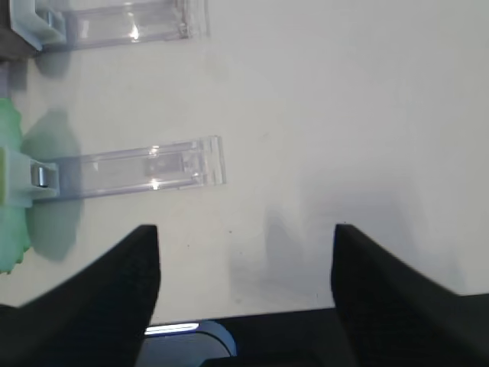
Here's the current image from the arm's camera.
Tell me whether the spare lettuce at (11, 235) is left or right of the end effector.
Left
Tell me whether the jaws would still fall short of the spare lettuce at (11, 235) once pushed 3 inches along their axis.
Yep
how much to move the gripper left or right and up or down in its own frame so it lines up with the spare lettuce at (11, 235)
Left by 6.1 inches; down by 2.5 inches
